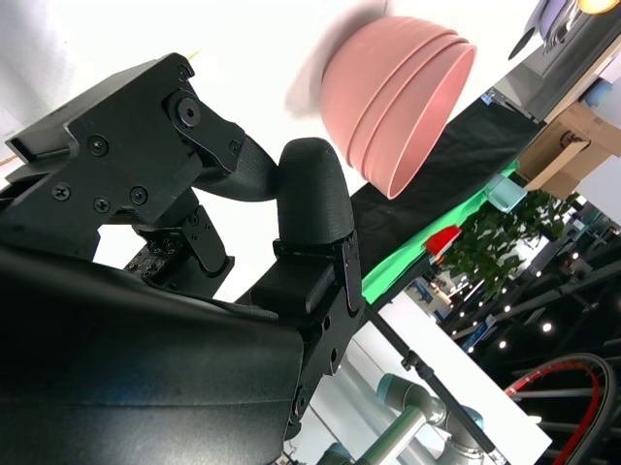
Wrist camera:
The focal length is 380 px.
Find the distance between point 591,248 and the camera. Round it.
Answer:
Roughly 4.1 m from the viewpoint.
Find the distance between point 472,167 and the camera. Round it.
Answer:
Roughly 0.9 m from the viewpoint.
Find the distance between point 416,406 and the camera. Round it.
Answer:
Roughly 1.1 m from the viewpoint.
